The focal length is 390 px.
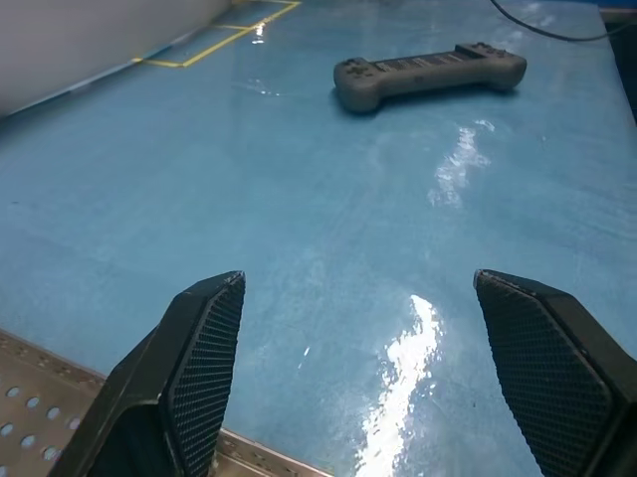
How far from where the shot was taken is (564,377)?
0.222ft

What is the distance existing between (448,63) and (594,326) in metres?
0.392

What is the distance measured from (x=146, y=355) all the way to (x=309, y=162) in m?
0.293

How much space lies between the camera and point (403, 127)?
0.380 meters

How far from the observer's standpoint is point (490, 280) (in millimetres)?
99

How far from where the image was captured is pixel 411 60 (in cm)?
40.5

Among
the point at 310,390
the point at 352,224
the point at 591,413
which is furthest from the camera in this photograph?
the point at 352,224

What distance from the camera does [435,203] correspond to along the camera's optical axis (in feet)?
0.972

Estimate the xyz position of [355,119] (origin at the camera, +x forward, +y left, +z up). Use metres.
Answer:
(0.397, -0.043, 0.121)

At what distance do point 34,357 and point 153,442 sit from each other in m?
0.189

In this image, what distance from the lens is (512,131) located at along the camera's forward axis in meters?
0.366

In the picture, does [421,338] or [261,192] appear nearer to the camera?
[421,338]

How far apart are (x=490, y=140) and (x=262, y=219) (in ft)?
0.726

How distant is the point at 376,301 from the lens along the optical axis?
23.4 cm

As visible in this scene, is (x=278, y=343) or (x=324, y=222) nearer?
(x=278, y=343)

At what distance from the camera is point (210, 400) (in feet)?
0.252

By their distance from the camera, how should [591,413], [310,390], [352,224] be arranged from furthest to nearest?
[352,224], [310,390], [591,413]

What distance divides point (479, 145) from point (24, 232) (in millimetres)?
378

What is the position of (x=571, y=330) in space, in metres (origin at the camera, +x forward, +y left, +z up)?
(0.069, -0.046, -0.016)

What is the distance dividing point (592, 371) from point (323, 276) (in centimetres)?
19.1

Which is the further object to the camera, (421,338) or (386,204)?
(386,204)

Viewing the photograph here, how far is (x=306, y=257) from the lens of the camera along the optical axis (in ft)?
0.861

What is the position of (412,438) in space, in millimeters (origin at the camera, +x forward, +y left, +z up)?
(176, -45, -90)
